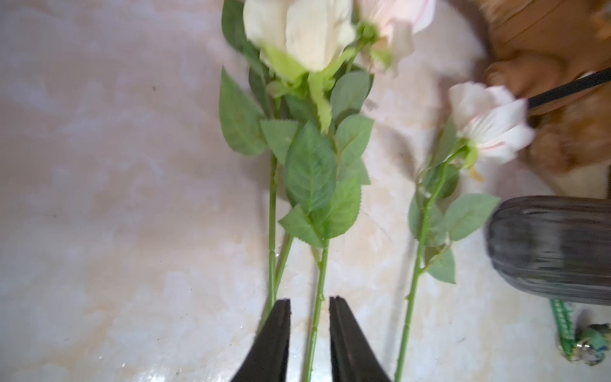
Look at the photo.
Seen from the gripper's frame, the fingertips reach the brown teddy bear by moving 9.7 in right, 4.7 in up and 7.7 in forward.
